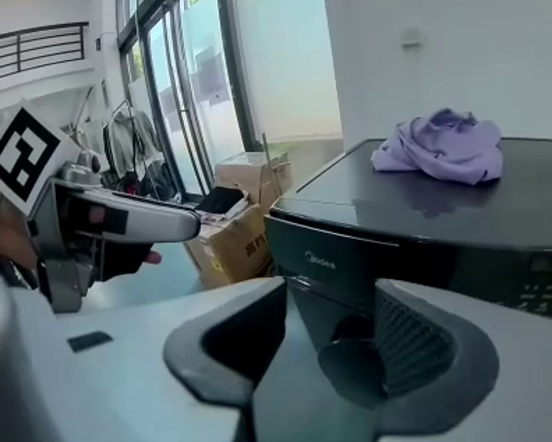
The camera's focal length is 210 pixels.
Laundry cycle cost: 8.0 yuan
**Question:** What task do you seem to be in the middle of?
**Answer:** Probably handling laundry

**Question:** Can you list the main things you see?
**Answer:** Midea appliance, cloth, cardboard boxes, glass doors, hanging clothes, grippers

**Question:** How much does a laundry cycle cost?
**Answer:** 8.0 yuan

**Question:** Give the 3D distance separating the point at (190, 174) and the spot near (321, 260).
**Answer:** 105.9 inches

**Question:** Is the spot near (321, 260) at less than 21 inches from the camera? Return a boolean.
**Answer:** true

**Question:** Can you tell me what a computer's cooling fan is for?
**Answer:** It moves air over hot parts to keep them from overheating.

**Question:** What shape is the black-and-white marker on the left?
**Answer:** The marker is square and tilted.

